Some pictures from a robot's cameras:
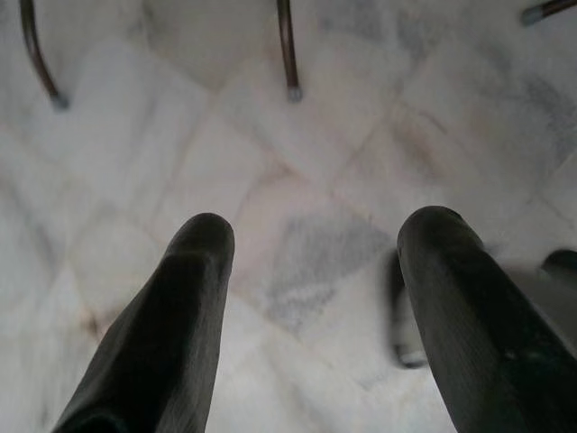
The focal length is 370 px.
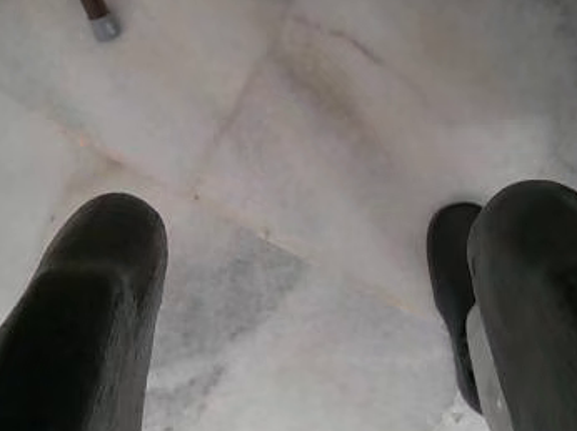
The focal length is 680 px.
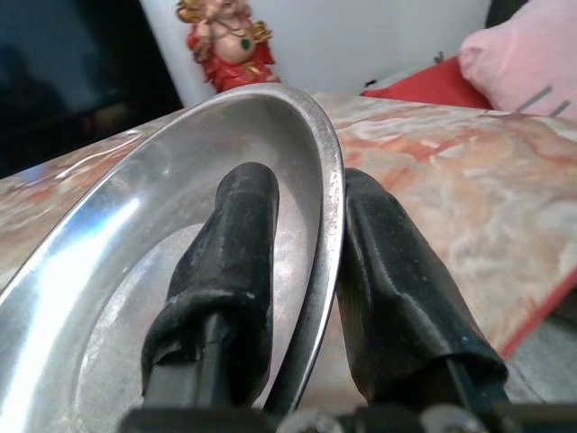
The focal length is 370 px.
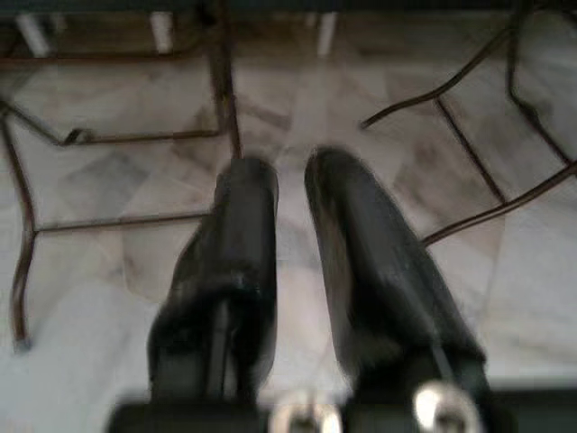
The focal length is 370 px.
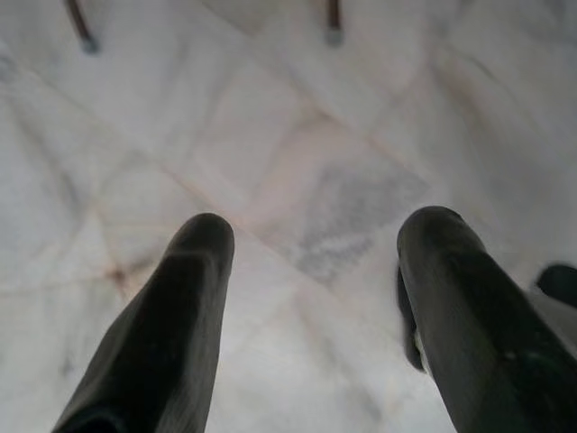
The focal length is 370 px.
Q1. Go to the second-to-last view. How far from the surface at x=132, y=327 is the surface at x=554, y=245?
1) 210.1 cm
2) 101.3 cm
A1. 2) 101.3 cm

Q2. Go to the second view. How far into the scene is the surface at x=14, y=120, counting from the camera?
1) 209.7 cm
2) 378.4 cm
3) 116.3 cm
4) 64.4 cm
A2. 4) 64.4 cm

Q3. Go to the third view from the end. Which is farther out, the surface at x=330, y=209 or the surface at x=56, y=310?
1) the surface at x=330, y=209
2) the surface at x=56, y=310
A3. 2) the surface at x=56, y=310

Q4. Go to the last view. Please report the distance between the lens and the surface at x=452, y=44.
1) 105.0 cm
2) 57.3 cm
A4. 2) 57.3 cm

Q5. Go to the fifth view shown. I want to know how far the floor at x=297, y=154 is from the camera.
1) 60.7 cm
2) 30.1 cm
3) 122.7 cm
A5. 1) 60.7 cm

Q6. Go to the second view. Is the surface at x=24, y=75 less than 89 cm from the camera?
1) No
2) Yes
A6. 2) Yes

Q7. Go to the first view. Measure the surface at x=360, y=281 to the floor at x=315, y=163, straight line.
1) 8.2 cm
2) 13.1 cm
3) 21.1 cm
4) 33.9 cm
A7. 3) 21.1 cm

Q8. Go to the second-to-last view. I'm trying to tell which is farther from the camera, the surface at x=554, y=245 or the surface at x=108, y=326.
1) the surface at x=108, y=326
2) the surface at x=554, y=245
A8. 2) the surface at x=554, y=245

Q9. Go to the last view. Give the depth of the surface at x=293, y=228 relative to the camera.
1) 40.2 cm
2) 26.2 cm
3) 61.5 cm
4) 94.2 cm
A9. 3) 61.5 cm

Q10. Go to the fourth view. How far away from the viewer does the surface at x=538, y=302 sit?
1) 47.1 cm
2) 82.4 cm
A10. 2) 82.4 cm

